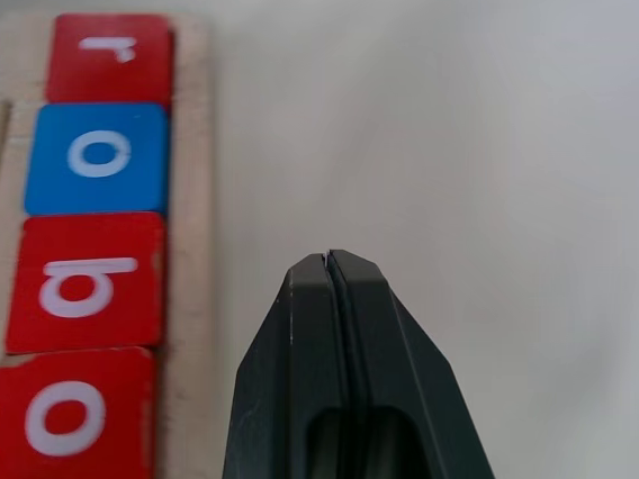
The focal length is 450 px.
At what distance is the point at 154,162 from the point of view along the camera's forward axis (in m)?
0.11

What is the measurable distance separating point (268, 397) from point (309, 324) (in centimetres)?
1.2

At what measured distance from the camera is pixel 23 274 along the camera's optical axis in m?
0.09

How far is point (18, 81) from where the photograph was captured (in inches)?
4.52

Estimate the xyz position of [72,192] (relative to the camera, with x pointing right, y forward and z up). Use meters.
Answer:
(-0.058, 0.102, 0.011)

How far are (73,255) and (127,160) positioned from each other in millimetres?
26

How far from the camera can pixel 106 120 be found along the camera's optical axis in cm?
11.0

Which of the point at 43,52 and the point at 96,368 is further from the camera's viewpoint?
the point at 43,52

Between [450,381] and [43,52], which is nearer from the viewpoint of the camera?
[450,381]

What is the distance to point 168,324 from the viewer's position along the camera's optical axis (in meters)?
0.10

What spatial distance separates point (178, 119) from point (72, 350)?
0.06m

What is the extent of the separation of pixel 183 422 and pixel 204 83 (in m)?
0.09

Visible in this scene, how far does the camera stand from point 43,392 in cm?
8.3

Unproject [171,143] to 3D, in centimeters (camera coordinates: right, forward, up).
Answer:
(-3.8, 11.3, 2.5)

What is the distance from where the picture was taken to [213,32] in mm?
138

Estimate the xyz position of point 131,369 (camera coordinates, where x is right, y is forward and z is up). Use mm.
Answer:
(-37, 87, -26)

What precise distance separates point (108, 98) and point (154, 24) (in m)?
0.03

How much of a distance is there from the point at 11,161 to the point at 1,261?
1.05 inches

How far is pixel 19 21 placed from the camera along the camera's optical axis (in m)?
0.12

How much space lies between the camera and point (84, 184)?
0.10m
